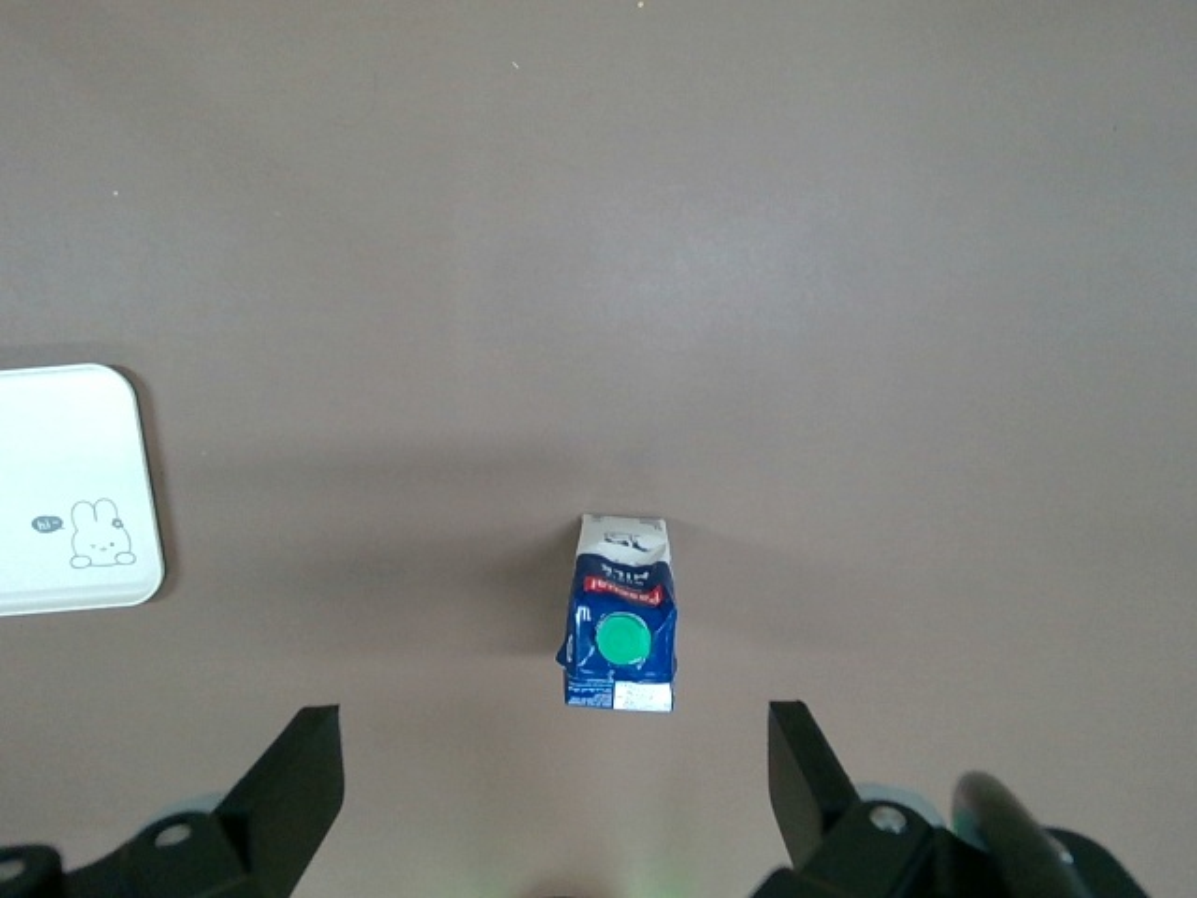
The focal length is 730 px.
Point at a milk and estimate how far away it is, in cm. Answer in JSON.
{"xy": [621, 638], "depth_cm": 45.6}
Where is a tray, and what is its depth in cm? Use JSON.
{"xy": [68, 492], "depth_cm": 64.8}
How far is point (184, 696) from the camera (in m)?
0.683
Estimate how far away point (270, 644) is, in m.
0.676
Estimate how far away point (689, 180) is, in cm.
61.8
